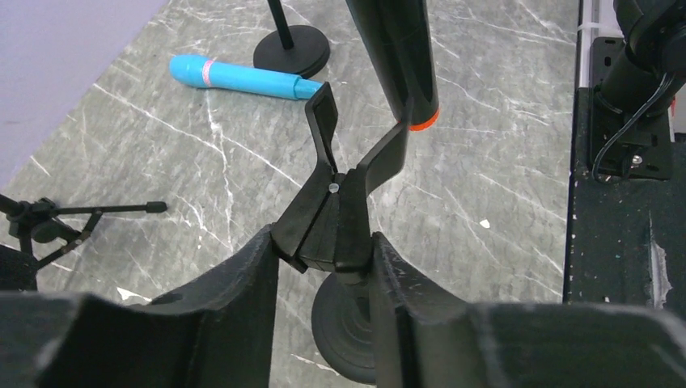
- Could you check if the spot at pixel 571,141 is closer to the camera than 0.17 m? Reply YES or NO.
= NO
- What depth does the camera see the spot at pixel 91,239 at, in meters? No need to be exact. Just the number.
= 0.42
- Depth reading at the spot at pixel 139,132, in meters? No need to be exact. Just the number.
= 0.50
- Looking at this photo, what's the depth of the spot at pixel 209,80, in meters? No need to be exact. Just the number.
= 0.49
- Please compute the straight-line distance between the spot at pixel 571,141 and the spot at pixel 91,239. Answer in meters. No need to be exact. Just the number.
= 0.57
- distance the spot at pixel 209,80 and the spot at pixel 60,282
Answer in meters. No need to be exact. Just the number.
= 0.31
